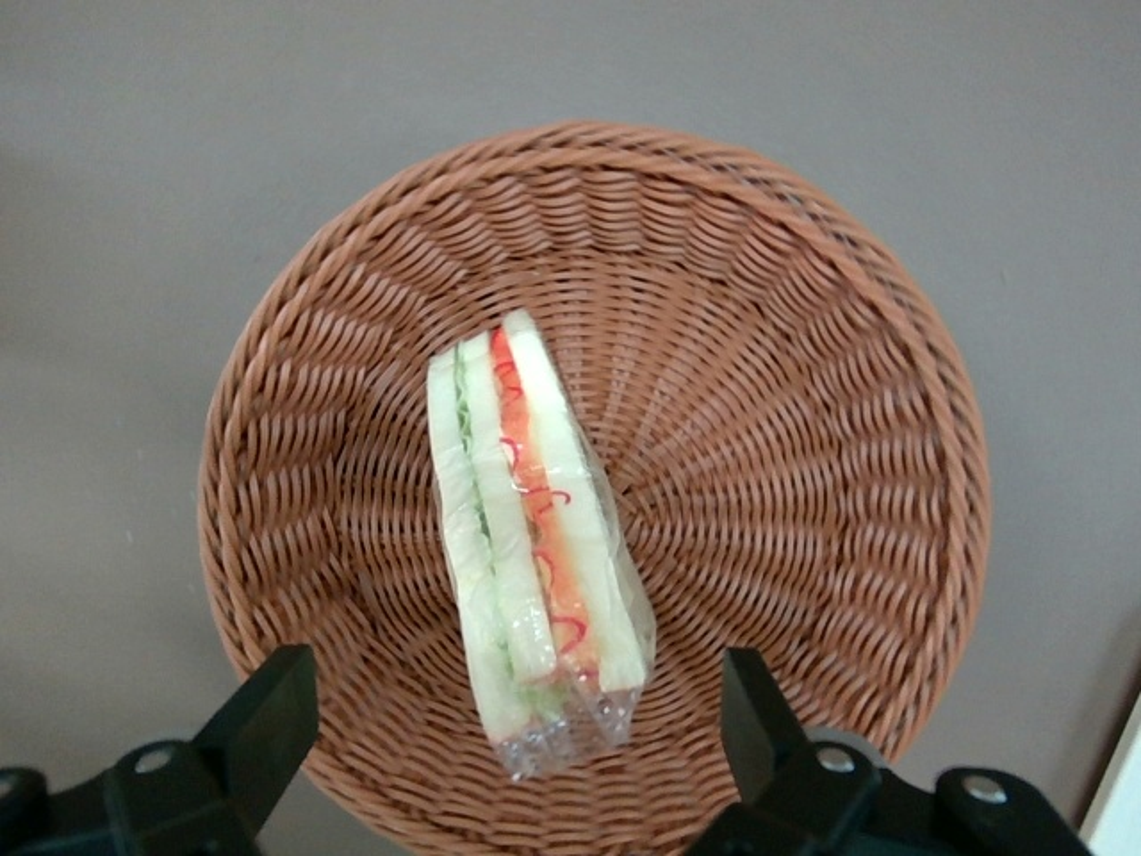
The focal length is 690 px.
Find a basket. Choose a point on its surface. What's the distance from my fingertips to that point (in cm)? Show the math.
Where the fingertips would meet: pixel (524, 658), depth ≈ 16.3 cm
Basket: pixel (771, 387), depth ≈ 28.8 cm
Forward = object depth - fingertip depth = 28.8 - 16.3 = 12.5 cm
Right of the fingertips ≈ 9.4 cm
Down from the fingertips ≈ -7.3 cm
Distance = sqrt(forward^2 + right^2 + down^2) = sqrt(12.5^2 + 9.4^2 + (-7.3)^2) = 17.3 cm
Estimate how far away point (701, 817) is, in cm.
28.2
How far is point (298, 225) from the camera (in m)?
0.295
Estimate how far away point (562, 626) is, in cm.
19.3
